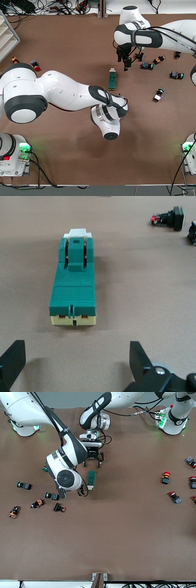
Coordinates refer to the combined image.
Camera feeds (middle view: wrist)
Jaw opening for the load switch seen at 74,286 (millimetres)? Answer: Something like 42 mm.
What's the distance from my viewpoint to the load switch seen at 74,286 (millimetres)? Answer: Roughly 179 mm from the viewpoint.
